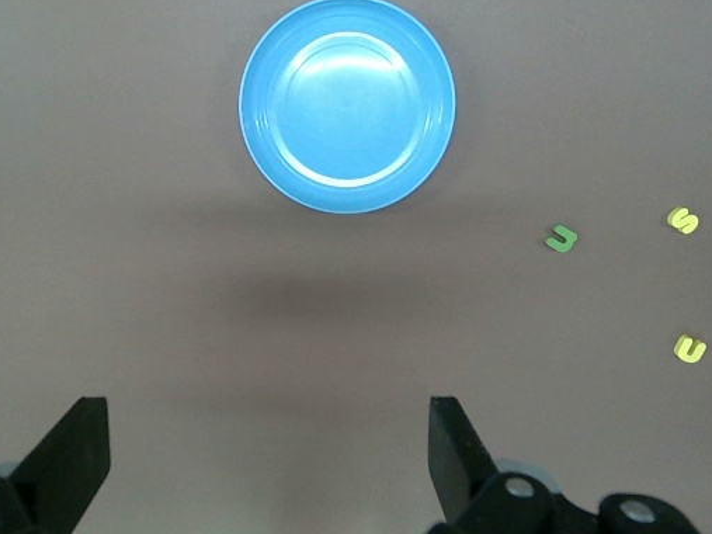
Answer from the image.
Query: How far laterally do the gripper fingers have to travel to be aligned with the round mid-blue plate at pixel (348, 99)?
Result: Right by 5.1 centimetres.
Query: Still short of the round mid-blue plate at pixel (348, 99) after the jaws advance 79 centimetres straight ahead?
Result: No.
Query: up/down in my cam frame to face the round mid-blue plate at pixel (348, 99)
Result: Up.
